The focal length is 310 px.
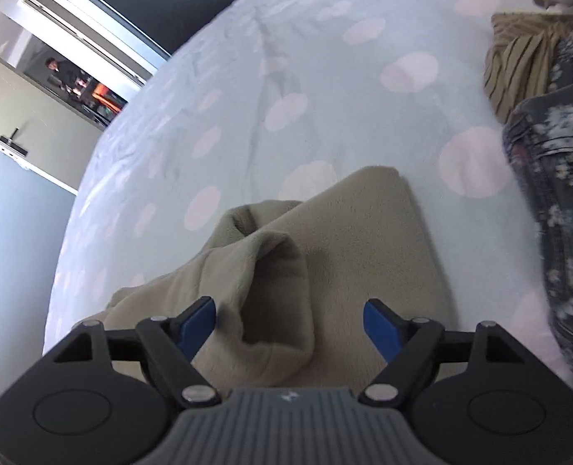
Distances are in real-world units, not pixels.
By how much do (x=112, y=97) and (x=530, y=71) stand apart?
13.360ft

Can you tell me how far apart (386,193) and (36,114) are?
2.567m

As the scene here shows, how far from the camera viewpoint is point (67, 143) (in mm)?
1852

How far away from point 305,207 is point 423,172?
0.365ft

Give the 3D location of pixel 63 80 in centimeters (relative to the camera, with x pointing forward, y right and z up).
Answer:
(322.9, -324.7, 218.3)

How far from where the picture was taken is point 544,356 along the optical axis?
14.1cm

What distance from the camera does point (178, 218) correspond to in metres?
0.462

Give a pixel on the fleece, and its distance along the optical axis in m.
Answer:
(359, 240), 0.220 m

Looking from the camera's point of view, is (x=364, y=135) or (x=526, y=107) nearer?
(x=526, y=107)

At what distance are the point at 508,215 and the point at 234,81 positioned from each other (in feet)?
1.782

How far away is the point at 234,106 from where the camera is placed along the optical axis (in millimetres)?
513

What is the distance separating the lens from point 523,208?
0.187 metres

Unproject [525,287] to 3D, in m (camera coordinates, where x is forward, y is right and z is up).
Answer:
(0.168, 0.167, -0.039)

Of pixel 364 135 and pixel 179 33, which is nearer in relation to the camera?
pixel 364 135

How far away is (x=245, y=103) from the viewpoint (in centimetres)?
49.3

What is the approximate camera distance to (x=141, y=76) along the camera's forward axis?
3028 mm

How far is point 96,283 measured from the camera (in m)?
0.590

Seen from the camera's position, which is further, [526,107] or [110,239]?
[110,239]
